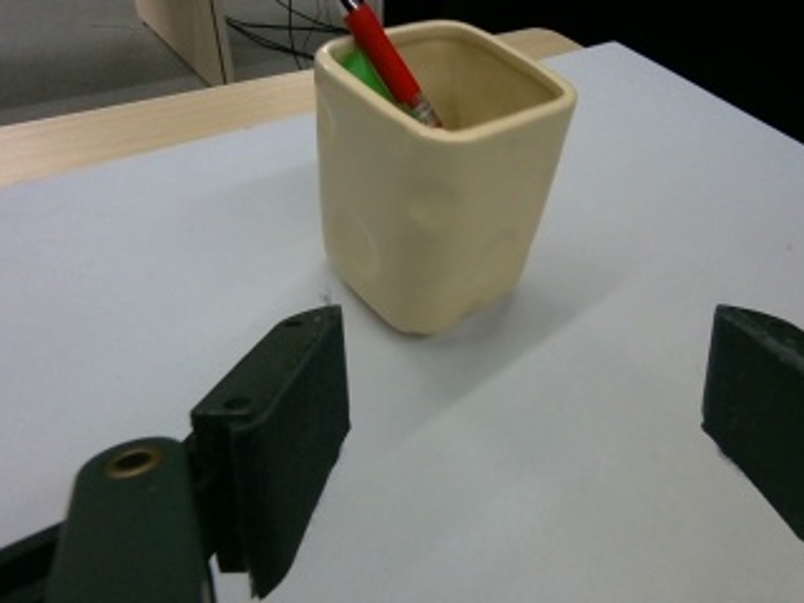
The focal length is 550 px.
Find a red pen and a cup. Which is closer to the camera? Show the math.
Red pen: at (390, 61), depth ≈ 22.0 cm
Cup: at (433, 192), depth ≈ 19.1 cm
Compare the depths: 19.1 < 22.0
Answer: cup
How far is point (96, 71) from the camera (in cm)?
158.8
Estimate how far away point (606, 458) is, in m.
0.24
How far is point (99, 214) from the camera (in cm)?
28.5
